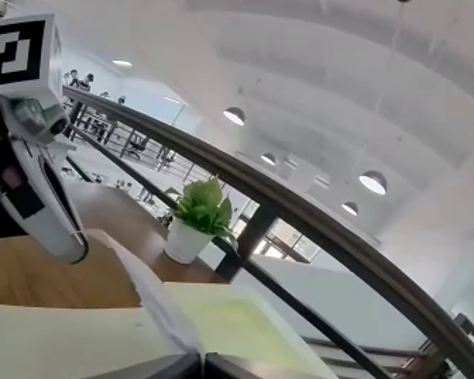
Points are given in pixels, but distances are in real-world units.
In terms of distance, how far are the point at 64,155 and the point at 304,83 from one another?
4.411 m

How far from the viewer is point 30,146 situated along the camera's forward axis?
13.1 cm

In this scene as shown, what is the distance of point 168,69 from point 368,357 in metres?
5.690

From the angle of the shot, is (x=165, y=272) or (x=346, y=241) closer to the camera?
(x=165, y=272)

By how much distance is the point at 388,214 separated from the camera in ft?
15.795

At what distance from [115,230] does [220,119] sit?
562.2 cm

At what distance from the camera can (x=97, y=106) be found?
39.65 inches

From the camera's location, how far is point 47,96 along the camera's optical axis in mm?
135

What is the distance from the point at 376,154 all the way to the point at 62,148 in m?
5.093

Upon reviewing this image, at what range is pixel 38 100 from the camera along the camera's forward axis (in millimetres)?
130

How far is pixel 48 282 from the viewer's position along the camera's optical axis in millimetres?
193

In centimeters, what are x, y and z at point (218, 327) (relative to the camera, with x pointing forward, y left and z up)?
(30.1, 2.6, -22.6)

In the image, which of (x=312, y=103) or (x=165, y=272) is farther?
(x=312, y=103)

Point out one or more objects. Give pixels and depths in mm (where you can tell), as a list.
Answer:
- paper (148,289)
- folder (16,345): 97 mm

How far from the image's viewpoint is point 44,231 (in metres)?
0.117

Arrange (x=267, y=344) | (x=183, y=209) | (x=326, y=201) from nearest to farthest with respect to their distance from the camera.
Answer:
1. (x=267, y=344)
2. (x=183, y=209)
3. (x=326, y=201)

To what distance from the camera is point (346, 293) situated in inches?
69.96

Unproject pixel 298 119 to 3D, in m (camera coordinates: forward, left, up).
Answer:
(5.179, -1.444, 1.684)
